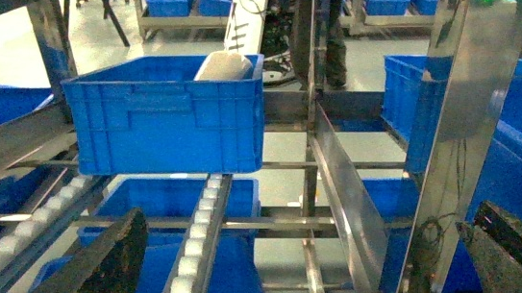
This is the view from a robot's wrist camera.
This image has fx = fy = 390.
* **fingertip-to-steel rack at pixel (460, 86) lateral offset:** right 10.0 centimetres
